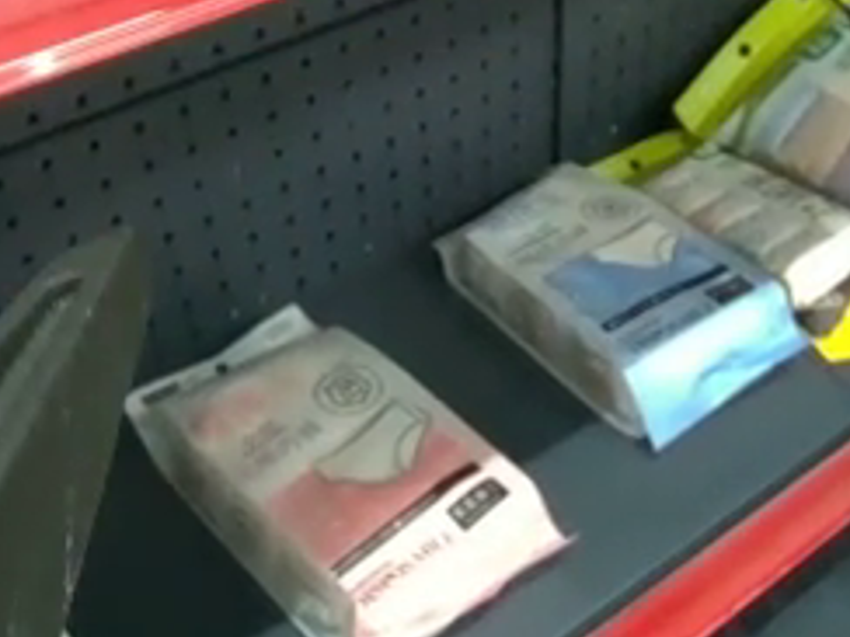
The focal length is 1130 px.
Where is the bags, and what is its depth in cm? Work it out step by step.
Location: (353, 496)
Edge pixels: (243, 562), (435, 395)
Size in pixels = sqrt((435 - 243)^2 + (562 - 395)^2) = 254 px
Real size: about 12.0 cm
Depth = focal length * real size / size in pixels = 1130 * 12.0 / 254 = 53.4 cm
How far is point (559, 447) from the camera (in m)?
0.59
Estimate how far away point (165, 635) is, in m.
0.51
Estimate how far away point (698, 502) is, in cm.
56.8
